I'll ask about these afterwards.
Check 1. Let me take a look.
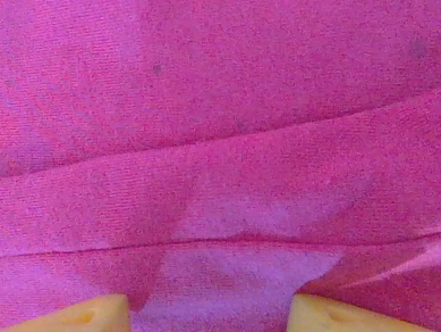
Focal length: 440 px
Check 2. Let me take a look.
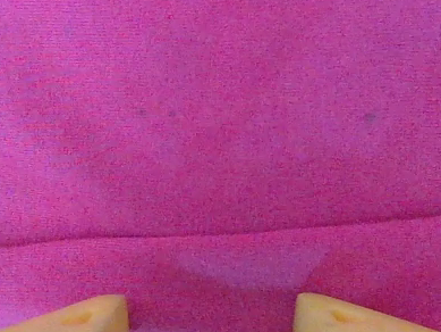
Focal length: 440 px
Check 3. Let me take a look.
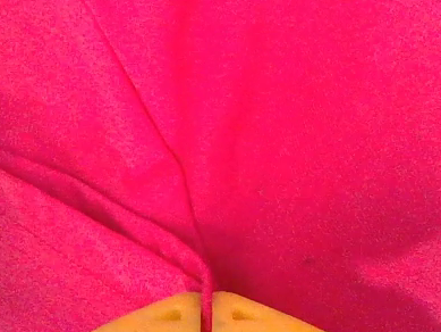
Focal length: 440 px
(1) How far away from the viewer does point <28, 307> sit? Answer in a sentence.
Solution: Relative to the camera, point <28, 307> sits at a depth of 13.1 centimeters.
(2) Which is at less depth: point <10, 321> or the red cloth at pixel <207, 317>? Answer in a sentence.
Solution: Weighing point <10, 321> against the red cloth at pixel <207, 317> for camera distance, the nearer is the red cloth at pixel <207, 317>.
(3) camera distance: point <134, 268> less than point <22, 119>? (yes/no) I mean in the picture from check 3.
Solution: Yes
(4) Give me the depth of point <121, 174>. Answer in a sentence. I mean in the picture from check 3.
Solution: Point <121, 174> appears at a camera distance of 12.8 centimeters.
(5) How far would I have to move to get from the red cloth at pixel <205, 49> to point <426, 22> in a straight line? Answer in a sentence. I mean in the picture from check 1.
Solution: Taking depth into account, the red cloth at pixel <205, 49> and point <426, 22> are 4.0 centimeters apart.
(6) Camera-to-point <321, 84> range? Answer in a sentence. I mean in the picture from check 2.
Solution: As far as I can tell, point <321, 84> is 8.4 centimeters from the camera.
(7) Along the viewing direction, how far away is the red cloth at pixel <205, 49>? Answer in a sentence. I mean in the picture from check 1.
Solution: The distance from the camera to the red cloth at pixel <205, 49> is 8.7 centimeters.
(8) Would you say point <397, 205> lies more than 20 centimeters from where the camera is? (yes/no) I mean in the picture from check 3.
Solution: No
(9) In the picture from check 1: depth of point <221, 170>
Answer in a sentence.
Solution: As far as I can tell, point <221, 170> is 9.1 centimeters from the camera.
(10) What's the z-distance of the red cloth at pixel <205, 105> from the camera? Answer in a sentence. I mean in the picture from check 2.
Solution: Seen from the camera, the red cloth at pixel <205, 105> lies at a depth of 8.8 centimeters.
